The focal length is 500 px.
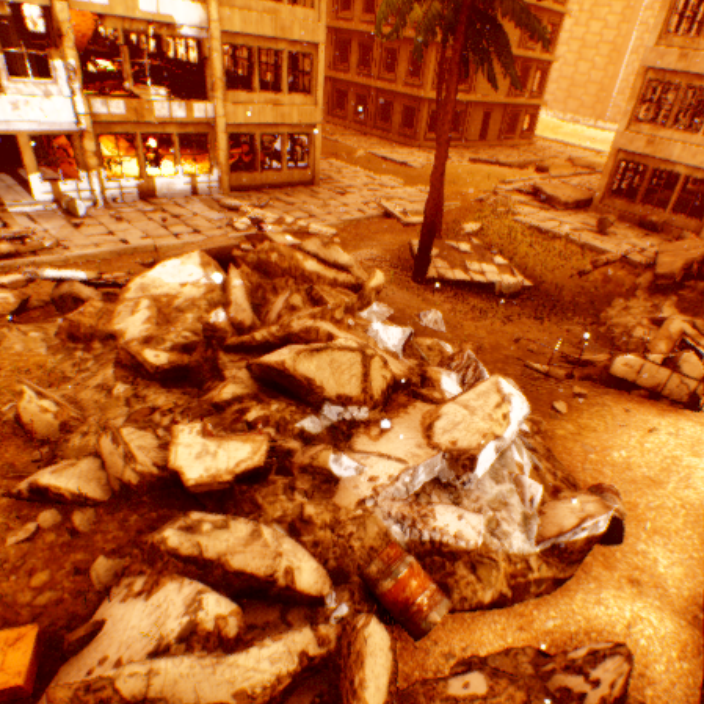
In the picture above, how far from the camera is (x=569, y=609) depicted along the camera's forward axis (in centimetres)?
559

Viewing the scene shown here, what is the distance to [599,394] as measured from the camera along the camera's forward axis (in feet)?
33.7

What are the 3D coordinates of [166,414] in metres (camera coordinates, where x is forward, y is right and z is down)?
(7.45, -2.66, 0.95)

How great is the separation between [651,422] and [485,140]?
124ft

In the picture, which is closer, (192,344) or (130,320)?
(192,344)

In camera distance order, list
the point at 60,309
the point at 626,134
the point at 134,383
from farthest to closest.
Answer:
the point at 626,134 > the point at 60,309 > the point at 134,383

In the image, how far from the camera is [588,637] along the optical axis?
17.7ft

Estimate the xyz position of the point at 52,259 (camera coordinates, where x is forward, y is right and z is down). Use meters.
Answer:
(14.71, -8.08, -2.40)

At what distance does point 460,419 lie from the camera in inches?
267

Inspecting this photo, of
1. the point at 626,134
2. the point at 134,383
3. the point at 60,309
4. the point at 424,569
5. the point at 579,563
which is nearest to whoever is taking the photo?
the point at 424,569

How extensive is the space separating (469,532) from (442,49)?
13628mm

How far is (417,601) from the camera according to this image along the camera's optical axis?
185 inches

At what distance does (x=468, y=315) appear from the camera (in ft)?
46.2

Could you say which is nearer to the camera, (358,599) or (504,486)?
(358,599)

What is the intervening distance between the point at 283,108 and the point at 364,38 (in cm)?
2013

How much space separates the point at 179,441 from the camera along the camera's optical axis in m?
6.17

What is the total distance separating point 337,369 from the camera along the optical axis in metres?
7.29

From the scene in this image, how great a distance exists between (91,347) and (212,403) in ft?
12.0

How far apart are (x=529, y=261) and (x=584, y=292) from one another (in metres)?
2.29

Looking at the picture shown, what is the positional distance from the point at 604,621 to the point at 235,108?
22.0 m

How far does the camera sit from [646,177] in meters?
21.9

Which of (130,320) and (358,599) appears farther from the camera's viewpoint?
(130,320)

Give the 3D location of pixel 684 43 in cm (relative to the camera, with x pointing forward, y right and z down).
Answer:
(1989, 1288, -1178)
